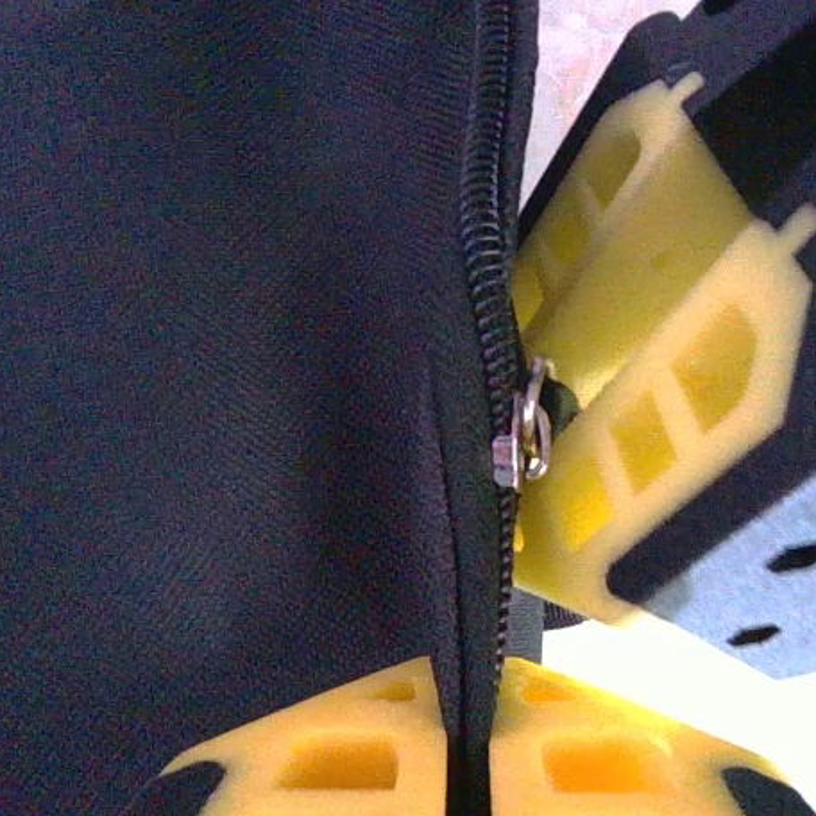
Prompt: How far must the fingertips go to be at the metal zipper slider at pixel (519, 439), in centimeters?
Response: 3.3

